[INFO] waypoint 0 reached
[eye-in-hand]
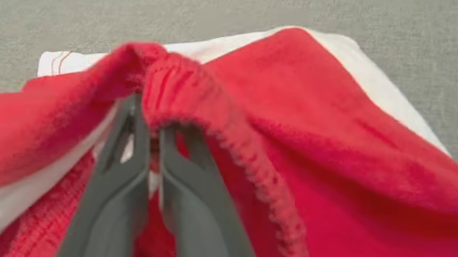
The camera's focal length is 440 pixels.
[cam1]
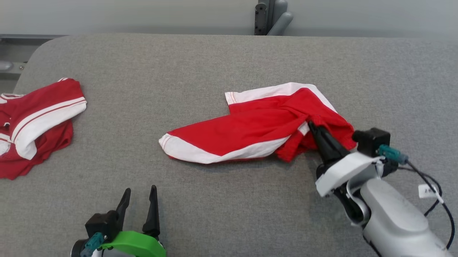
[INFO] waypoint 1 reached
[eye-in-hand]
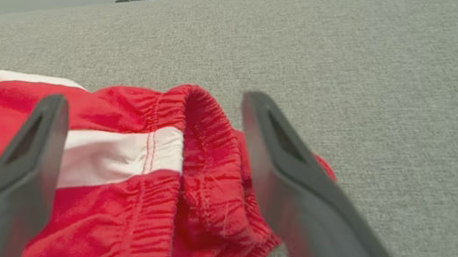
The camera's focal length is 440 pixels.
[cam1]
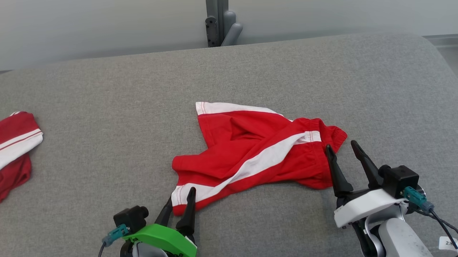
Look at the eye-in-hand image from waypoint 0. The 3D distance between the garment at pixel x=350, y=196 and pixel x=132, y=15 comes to 218 mm.
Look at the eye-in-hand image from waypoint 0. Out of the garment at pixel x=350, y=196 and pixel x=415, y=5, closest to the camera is the garment at pixel x=350, y=196.
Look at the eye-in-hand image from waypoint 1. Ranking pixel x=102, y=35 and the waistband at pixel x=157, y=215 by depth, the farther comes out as pixel x=102, y=35.
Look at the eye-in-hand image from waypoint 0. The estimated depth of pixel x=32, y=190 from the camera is 146 mm.
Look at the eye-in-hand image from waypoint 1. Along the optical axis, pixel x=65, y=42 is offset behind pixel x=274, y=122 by 246 mm.
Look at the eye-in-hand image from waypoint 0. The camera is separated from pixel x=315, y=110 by 171 mm.
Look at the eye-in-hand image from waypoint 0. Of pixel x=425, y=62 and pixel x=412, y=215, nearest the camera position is pixel x=412, y=215.
